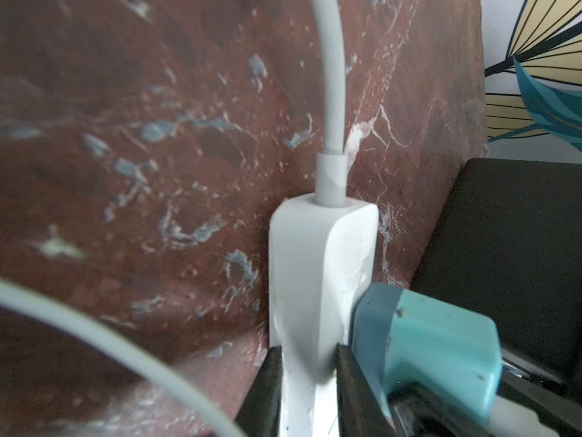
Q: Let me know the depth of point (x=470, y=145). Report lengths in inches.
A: 9.1
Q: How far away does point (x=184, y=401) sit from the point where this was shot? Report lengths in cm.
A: 8.9
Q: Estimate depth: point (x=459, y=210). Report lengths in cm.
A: 21.0
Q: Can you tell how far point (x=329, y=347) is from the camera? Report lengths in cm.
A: 8.7
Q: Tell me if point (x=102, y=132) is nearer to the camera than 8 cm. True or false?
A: true
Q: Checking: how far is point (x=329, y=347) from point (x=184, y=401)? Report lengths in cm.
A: 5.4
